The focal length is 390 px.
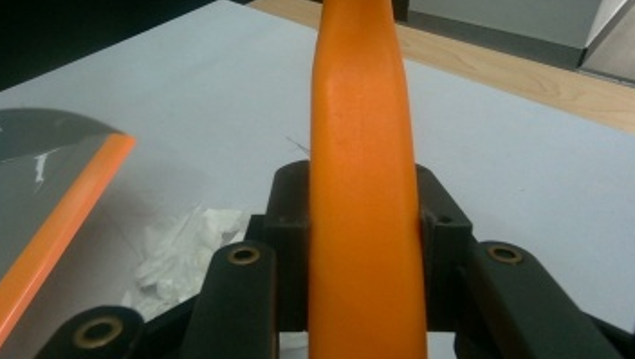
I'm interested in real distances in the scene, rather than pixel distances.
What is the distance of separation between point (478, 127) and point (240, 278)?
0.923 ft

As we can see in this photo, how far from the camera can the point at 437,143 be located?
29.7cm

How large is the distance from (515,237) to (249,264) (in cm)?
20.8

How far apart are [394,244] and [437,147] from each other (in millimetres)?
232

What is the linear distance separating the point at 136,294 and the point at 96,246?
0.055 metres

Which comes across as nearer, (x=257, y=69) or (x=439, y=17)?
(x=257, y=69)

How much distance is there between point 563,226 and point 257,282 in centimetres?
23.1

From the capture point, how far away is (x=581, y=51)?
1408mm

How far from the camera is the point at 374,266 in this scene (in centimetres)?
7.6

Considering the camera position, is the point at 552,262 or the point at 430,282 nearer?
the point at 430,282

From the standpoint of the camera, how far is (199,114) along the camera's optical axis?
14.00 inches

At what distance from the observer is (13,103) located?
1.315 ft

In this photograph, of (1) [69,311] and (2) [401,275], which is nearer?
(2) [401,275]

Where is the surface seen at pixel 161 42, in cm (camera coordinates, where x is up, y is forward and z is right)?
(16.6, 46.8, -18.9)

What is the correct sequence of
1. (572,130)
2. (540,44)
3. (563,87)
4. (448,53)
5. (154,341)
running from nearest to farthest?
(154,341) < (572,130) < (563,87) < (448,53) < (540,44)

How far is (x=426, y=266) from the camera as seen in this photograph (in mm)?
78

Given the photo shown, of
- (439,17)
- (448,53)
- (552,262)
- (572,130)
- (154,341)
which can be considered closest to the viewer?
(154,341)

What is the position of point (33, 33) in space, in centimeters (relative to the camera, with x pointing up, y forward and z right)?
(17.4, 45.8, -33.9)

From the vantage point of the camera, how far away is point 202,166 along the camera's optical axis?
304 mm

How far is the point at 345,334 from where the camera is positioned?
72 millimetres

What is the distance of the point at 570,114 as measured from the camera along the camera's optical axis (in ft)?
0.996

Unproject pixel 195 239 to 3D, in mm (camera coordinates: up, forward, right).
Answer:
(-37, 246, -76)

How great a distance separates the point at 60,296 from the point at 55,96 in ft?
0.852
